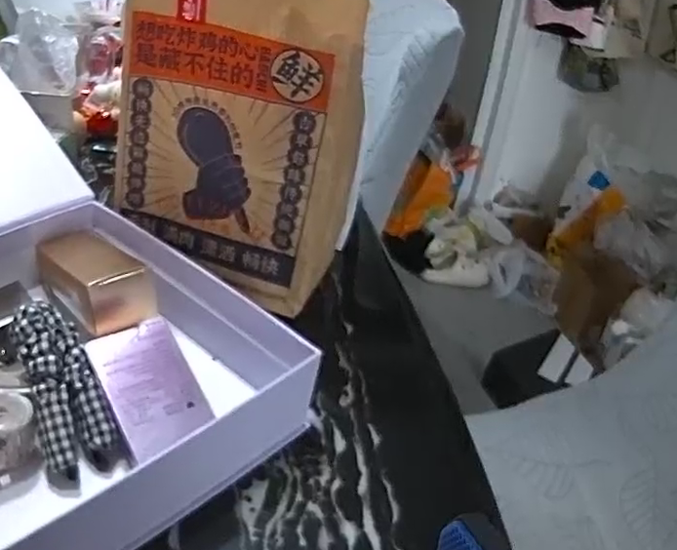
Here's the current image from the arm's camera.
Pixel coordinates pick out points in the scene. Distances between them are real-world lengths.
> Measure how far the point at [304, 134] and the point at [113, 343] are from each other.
17.0 centimeters
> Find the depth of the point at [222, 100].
Its depth is about 36.8 centimeters.
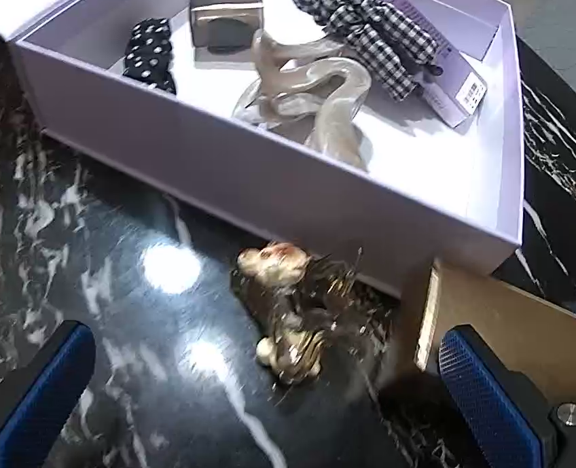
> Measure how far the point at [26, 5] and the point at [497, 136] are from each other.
24.1 centimeters
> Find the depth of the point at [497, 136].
Its depth is about 18.7 centimeters.
